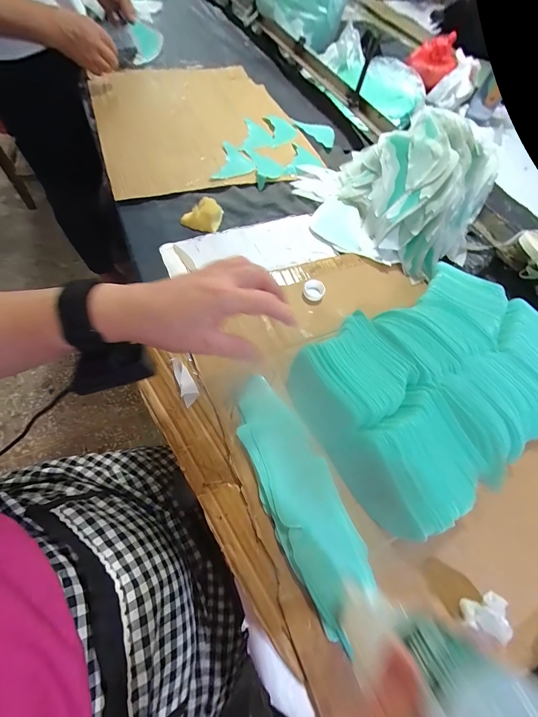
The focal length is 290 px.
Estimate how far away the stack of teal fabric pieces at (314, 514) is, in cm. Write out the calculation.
Edges: (239, 422), (350, 652)
True span ≈ 28.3 cm
Apparent span = √((350 − 239)² + (652 − 422)²) = 255 px
Depth = focal length × true span / apparent span = 290 × 28.3 / 255 = 32.2 cm
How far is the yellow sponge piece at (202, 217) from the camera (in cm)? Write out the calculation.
Edges: (180, 218), (223, 218)
True span ≈ 7.8 cm
Apparent span = 223 − 180 = 43 px
Depth = focal length × true span / apparent span = 290 × 7.8 / 43 = 52.6 cm
